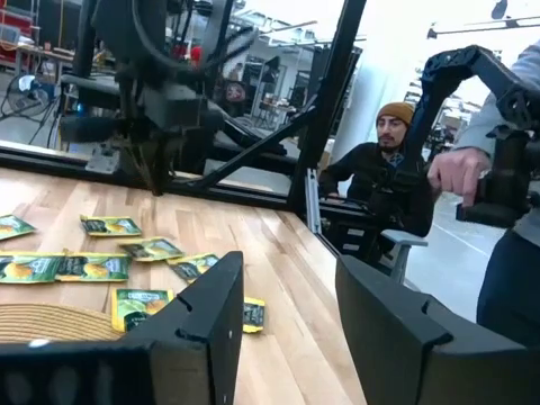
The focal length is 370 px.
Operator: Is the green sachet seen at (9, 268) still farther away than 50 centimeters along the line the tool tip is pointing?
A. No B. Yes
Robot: A. No
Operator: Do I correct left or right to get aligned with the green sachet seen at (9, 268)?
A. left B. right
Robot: A. left
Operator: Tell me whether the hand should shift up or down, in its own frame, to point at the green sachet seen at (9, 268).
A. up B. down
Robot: B. down
